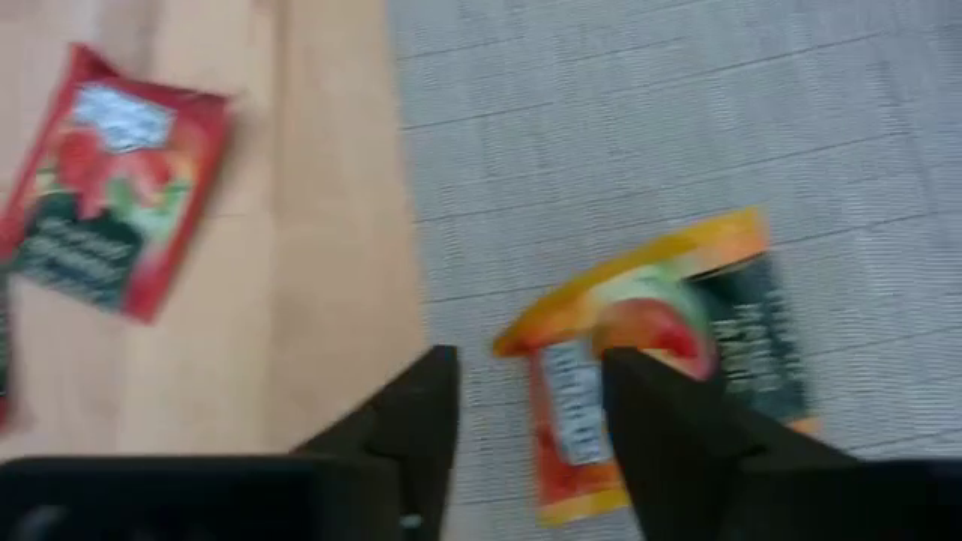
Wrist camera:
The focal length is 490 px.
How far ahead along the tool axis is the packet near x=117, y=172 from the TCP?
2.4 inches
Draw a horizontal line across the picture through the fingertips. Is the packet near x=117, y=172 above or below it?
Above
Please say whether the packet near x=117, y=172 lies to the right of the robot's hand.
No
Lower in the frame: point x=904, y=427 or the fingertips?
Point x=904, y=427
